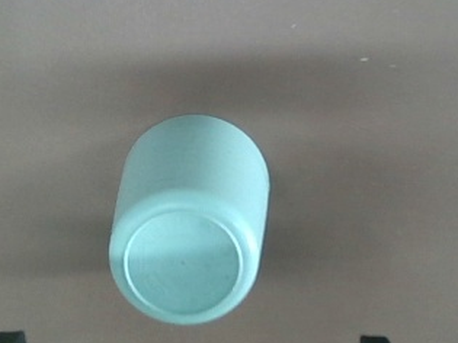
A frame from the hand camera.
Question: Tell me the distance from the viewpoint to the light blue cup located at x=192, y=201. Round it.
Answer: Close to 20 centimeters.

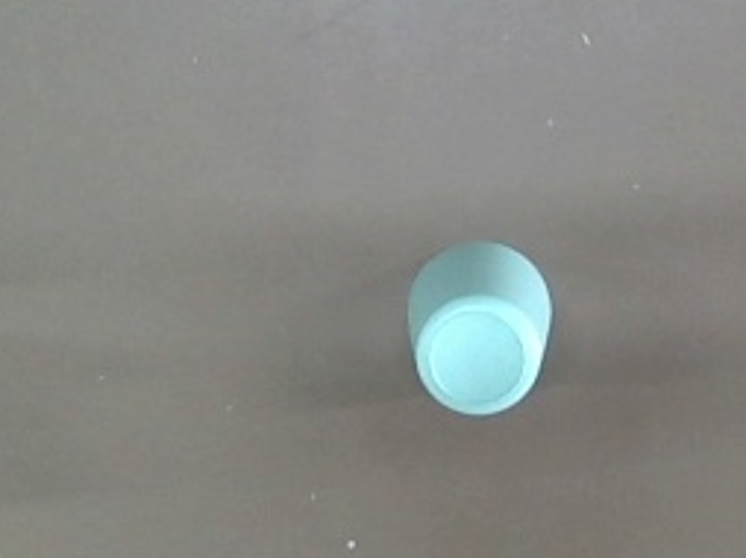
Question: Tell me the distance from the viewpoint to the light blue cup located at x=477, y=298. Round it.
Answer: Close to 51 centimeters.

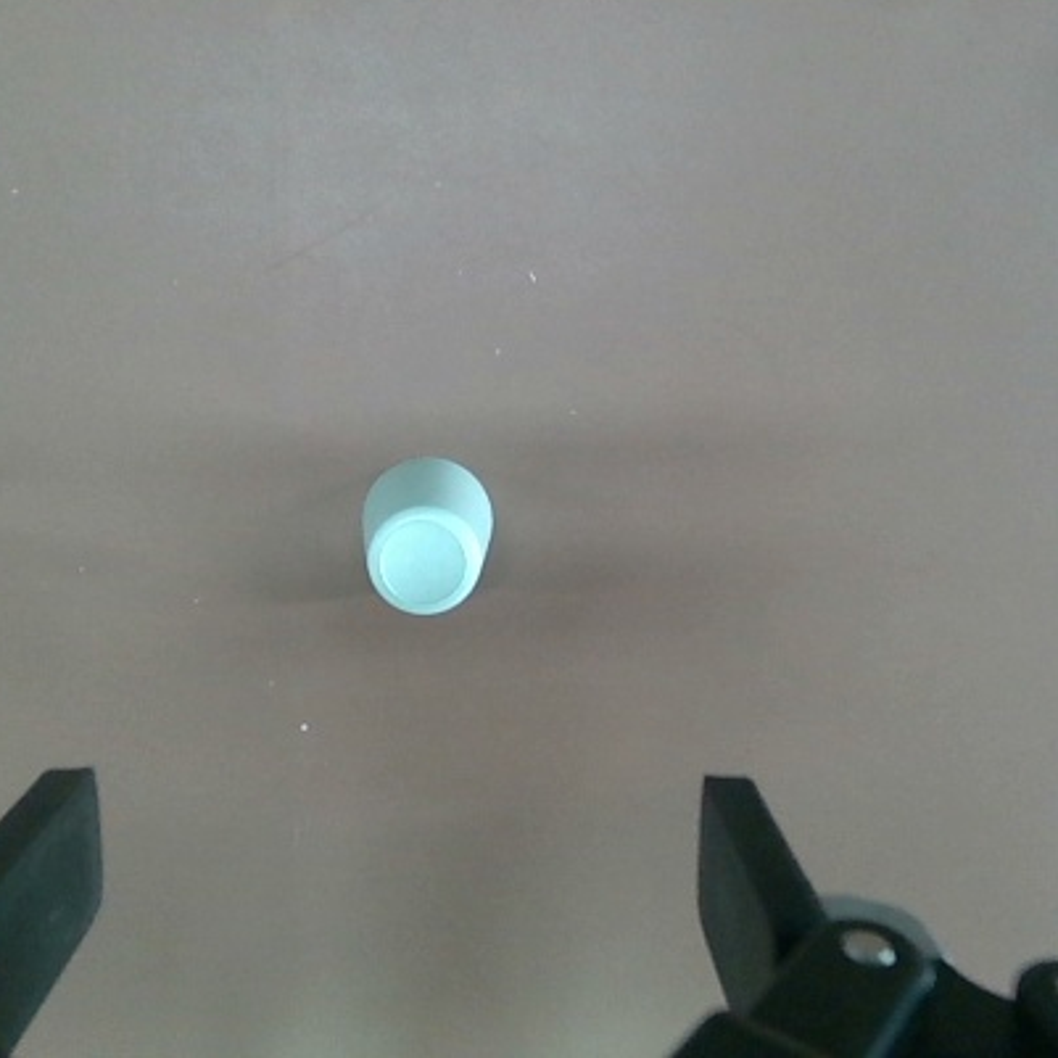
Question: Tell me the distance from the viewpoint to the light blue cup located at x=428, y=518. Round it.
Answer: Close to 50 centimeters.

